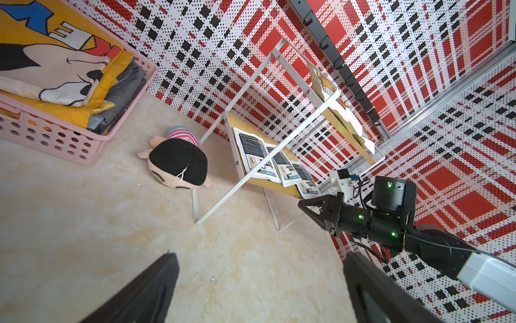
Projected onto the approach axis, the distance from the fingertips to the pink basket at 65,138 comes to 0.187 m.
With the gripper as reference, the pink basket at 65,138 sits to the left.
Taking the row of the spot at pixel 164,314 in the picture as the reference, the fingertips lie above it.
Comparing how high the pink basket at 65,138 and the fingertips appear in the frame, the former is higher.
